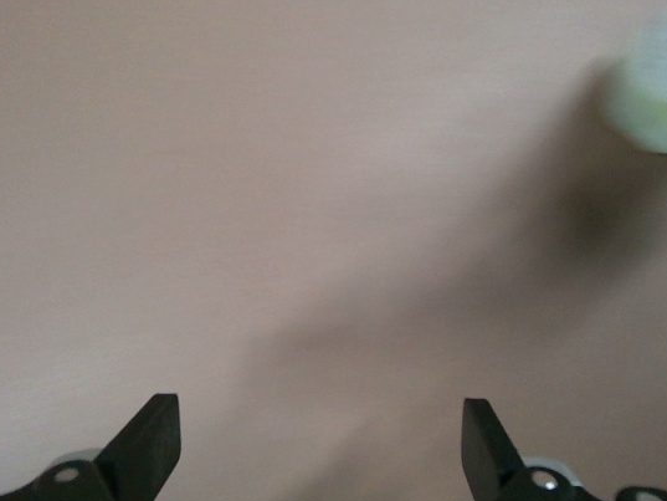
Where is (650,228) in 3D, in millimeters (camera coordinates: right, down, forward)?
(172, -12, 253)

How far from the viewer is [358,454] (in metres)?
0.23

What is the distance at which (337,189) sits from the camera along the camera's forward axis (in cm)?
24.4

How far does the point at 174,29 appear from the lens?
0.24m

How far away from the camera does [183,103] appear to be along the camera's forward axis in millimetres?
242

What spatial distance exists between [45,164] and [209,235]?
85 millimetres

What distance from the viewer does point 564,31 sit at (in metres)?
0.26

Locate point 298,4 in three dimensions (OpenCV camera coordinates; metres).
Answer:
(-0.018, -0.129, 0.250)

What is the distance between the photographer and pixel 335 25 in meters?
0.25

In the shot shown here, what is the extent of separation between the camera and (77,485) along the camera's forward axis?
10.3 cm

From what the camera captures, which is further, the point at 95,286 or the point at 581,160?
the point at 581,160

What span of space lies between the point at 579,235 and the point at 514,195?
0.134 feet

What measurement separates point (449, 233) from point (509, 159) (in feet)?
0.17

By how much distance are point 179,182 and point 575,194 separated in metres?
0.21

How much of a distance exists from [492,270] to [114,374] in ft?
0.63

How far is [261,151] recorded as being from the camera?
0.24m

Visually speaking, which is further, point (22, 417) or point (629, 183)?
point (629, 183)

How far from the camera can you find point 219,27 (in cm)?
24.7

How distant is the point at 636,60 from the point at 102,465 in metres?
0.29

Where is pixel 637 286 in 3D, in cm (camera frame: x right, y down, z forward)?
(16.3, 1.9, 25.0)

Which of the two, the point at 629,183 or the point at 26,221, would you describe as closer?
the point at 26,221
